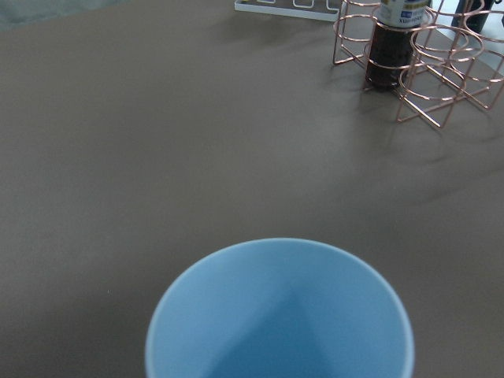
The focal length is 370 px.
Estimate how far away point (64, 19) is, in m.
0.830
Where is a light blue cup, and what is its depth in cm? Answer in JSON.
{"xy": [268, 307], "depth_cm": 15.8}
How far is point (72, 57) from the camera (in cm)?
71.8
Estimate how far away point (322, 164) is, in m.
0.493
